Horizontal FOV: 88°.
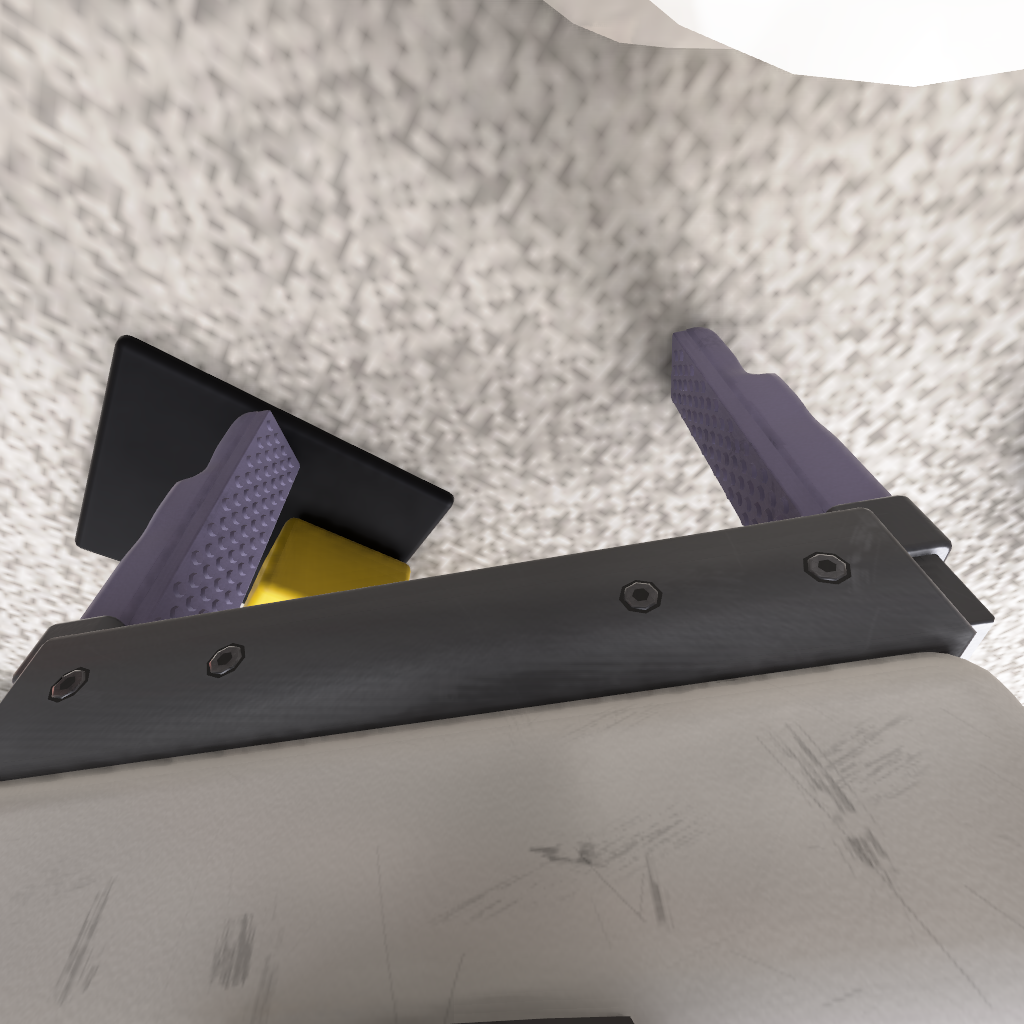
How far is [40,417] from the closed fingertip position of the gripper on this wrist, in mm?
124

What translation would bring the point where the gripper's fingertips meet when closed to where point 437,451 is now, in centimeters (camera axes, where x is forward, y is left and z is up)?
(1.3, 1.2, -1.2)

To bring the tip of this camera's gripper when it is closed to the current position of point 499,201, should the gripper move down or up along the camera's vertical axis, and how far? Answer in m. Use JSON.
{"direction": "up", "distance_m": 0.039}

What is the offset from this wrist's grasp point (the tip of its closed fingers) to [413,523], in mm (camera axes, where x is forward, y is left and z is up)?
(27, 22, -34)

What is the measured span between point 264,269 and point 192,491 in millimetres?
55

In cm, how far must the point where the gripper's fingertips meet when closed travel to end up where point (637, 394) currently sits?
4.7

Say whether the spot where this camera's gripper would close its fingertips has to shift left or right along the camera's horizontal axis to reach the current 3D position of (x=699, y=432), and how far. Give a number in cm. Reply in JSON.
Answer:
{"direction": "right", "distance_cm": 5.6}

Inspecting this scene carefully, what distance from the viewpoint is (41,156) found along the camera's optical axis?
0.365ft

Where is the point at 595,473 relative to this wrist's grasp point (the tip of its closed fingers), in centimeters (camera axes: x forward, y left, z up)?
(2.0, -3.8, -1.8)

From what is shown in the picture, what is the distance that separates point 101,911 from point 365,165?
128mm

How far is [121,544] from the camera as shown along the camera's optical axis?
0.592ft

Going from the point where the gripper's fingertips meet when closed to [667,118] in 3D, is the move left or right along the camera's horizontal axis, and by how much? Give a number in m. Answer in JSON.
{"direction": "right", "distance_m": 0.043}

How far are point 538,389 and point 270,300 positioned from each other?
0.072 meters

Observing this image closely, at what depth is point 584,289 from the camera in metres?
0.131

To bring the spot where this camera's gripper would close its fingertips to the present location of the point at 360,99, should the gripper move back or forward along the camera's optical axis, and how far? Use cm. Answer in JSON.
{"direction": "back", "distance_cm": 4.3}

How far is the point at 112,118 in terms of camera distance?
0.107 meters

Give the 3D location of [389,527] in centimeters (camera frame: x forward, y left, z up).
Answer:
(17.8, 4.1, -0.5)

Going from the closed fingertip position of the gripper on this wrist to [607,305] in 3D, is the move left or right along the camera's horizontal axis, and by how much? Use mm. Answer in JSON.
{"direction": "right", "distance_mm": 35}

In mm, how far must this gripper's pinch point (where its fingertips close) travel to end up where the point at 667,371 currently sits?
54

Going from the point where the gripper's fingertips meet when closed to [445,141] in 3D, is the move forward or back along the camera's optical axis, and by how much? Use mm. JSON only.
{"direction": "back", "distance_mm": 38}
